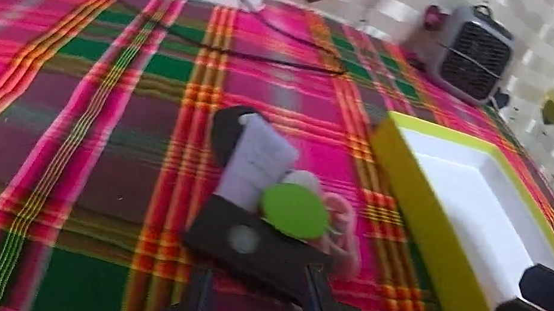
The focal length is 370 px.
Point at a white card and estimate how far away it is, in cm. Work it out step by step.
Location: (264, 156)
Edges: (233, 153), (281, 177)
Apparent size = √((281 - 233)² + (177 - 153)²) = 54 px
True size ≈ 2.9 cm
Depth = focal length · true size / apparent size = 370 · 2.9 / 54 = 19.9 cm
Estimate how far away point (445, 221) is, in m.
0.20
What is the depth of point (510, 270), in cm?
23.7
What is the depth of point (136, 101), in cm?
23.6
